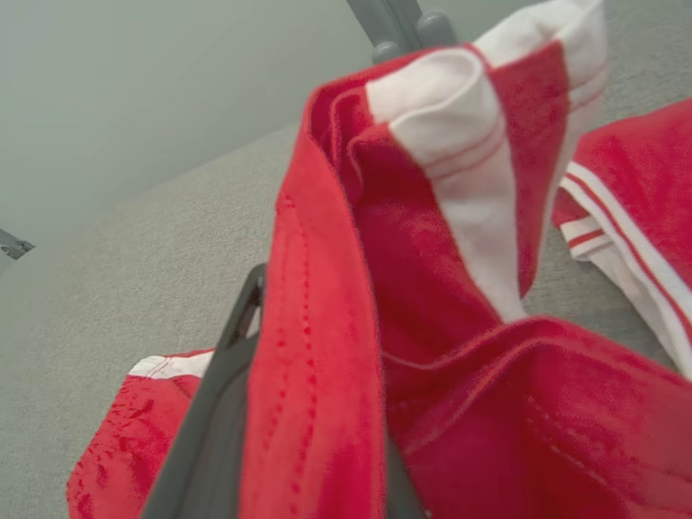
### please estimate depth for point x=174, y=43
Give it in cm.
Approximately 56.7 centimetres.

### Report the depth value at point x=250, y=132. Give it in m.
It's about 0.687 metres away.

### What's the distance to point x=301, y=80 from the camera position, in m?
I'd say 0.623 metres.

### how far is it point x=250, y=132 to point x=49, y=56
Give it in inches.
Somewhere around 11.6 inches.

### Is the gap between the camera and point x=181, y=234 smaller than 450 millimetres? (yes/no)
Yes

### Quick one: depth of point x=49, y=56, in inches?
22.2 inches or so.

